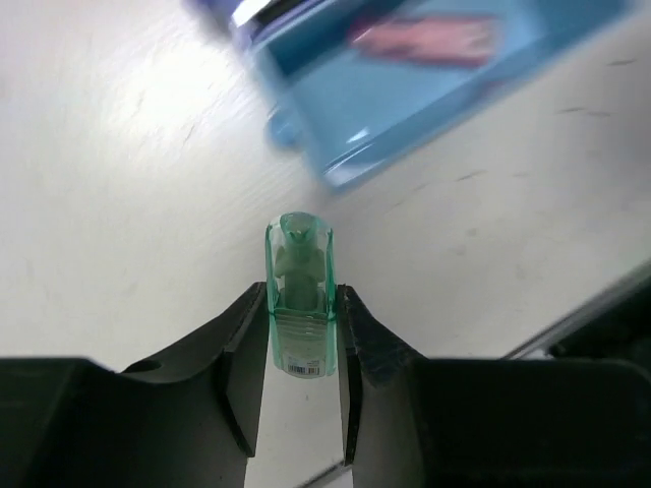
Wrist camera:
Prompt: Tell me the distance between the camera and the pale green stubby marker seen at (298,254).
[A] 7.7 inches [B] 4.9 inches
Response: [B] 4.9 inches

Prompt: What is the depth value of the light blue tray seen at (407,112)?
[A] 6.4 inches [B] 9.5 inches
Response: [B] 9.5 inches

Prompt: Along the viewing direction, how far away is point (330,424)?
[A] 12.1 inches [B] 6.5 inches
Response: [A] 12.1 inches

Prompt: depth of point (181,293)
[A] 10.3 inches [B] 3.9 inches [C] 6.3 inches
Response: [A] 10.3 inches

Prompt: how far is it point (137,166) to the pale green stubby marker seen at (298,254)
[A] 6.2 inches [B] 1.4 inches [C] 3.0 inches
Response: [A] 6.2 inches

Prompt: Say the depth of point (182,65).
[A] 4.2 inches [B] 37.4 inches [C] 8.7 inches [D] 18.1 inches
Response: [C] 8.7 inches

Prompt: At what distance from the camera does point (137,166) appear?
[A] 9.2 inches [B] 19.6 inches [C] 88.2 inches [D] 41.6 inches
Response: [A] 9.2 inches

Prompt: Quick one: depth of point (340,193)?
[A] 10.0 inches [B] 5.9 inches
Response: [A] 10.0 inches

